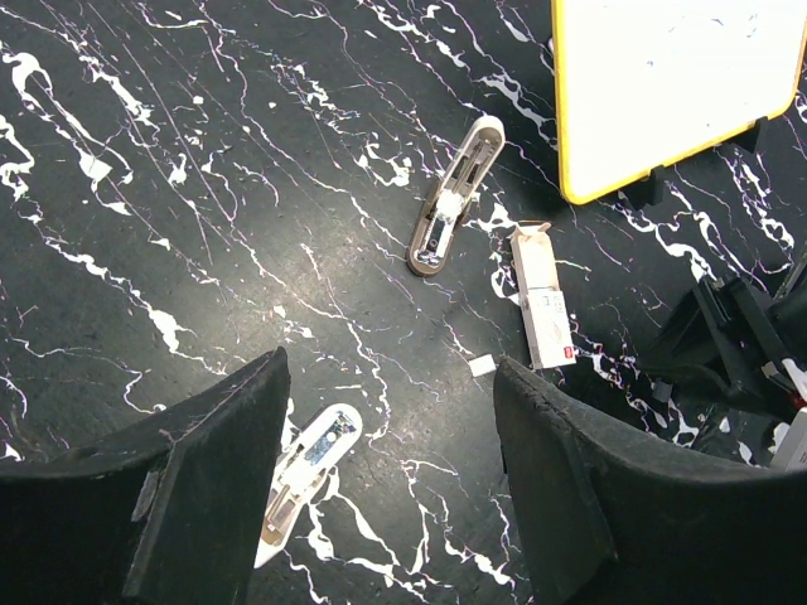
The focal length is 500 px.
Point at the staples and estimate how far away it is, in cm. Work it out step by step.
Location: (542, 309)
Opposite edges: (526, 225), (555, 367)
Apparent span = sqrt((555 - 526)^2 + (367 - 225)^2) = 145 px
Actual span: about 10.6 cm
Distance = focal length * actual span / apparent span = 500 * 10.6 / 145 = 36.6 cm
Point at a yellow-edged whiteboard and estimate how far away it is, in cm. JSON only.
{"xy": [681, 76], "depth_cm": 38.0}
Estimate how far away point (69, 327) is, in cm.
28.4
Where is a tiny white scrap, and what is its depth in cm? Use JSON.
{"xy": [482, 366], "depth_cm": 35.3}
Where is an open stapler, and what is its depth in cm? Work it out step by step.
Location: (453, 214)
Opposite edges: (414, 272), (493, 116)
Apparent span = sqrt((493 - 414)^2 + (272 - 116)^2) = 175 px
Actual span: about 11.4 cm
Distance = focal length * actual span / apparent span = 500 * 11.4 / 175 = 32.6 cm
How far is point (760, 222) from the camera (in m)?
0.47
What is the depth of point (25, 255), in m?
0.28
